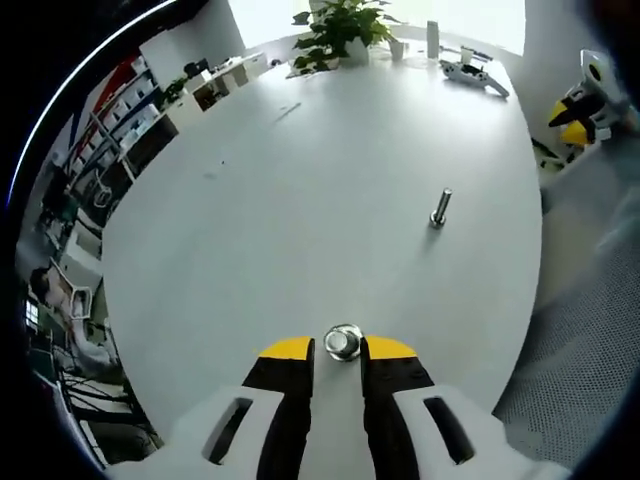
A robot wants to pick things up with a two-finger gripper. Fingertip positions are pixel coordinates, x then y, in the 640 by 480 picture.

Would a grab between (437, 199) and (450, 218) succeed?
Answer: Yes

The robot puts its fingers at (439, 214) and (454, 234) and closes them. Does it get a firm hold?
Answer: No

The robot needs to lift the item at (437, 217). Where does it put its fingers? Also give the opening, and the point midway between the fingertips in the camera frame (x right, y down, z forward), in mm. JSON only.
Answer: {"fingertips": [[435, 196], [448, 222]], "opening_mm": 37, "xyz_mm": [120, -40, 213]}

